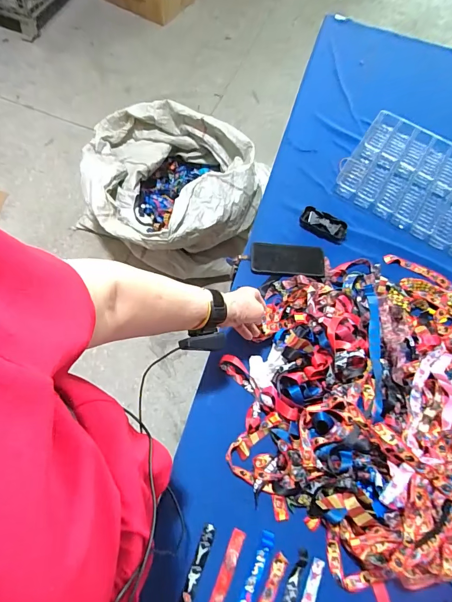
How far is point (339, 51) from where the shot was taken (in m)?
1.190

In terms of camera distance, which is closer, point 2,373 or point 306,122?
point 2,373

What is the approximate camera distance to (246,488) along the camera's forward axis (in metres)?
0.635

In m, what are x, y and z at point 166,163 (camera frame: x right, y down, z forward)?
(-0.279, -0.641, 1.677)

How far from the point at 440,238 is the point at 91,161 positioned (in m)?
1.253

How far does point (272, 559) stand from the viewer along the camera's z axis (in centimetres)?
58.2

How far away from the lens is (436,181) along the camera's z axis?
960mm

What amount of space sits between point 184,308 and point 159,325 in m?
0.041

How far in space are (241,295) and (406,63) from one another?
3.499 feet

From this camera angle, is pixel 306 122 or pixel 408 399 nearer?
pixel 408 399

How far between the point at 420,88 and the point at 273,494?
1.196 meters

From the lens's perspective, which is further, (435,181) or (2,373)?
(435,181)

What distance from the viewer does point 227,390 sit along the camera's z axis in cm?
70.0

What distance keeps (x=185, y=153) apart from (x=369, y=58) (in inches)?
30.24

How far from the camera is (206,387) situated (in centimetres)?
70.2

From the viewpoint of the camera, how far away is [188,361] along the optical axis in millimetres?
1472

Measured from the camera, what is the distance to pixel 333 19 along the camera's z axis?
129.0 cm

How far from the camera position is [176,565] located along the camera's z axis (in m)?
0.565

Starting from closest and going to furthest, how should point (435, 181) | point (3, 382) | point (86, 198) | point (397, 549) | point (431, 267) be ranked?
point (3, 382), point (397, 549), point (431, 267), point (435, 181), point (86, 198)

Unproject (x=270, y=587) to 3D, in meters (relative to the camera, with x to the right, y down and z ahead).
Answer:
(0.071, 0.454, 0.568)

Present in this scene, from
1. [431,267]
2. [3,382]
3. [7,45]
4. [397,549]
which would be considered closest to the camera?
[3,382]

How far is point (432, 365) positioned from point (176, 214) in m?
0.868

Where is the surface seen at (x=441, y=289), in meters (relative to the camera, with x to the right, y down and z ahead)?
(0.489, -0.026, 0.817)
